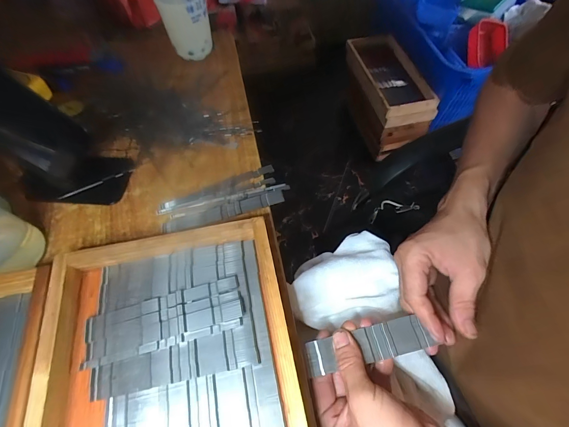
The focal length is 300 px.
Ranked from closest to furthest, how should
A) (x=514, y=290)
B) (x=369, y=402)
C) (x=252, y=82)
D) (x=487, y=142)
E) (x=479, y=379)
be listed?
(x=369, y=402)
(x=514, y=290)
(x=479, y=379)
(x=487, y=142)
(x=252, y=82)

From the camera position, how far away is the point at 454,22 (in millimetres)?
1200

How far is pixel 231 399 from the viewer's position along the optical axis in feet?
0.803

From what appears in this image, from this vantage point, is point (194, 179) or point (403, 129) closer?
point (194, 179)

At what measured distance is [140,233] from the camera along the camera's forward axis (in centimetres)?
33.0

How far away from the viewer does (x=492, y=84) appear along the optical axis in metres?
0.356

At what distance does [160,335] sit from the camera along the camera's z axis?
0.261 metres

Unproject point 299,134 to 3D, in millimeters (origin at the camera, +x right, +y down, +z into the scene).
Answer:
(77, -397, 1518)

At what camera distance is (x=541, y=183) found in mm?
237

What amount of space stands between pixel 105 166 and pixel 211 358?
10.49 inches

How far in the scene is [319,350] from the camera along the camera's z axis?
0.291 meters

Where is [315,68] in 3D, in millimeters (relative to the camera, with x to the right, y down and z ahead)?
(156, -742, 1540)

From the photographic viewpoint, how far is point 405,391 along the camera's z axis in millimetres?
325

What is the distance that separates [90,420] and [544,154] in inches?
16.44

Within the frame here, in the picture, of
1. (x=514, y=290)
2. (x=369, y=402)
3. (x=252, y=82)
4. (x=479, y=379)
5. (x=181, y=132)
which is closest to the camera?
(x=369, y=402)

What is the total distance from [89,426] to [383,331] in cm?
26.1

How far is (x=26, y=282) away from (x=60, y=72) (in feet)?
1.120

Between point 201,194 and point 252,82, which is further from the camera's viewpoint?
point 252,82

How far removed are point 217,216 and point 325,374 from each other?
0.193 meters

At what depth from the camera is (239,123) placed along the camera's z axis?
1.346 ft

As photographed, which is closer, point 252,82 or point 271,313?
point 271,313

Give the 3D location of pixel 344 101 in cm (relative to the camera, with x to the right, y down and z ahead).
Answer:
(29.3, -54.5, 146.7)

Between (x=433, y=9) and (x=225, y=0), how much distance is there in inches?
41.83
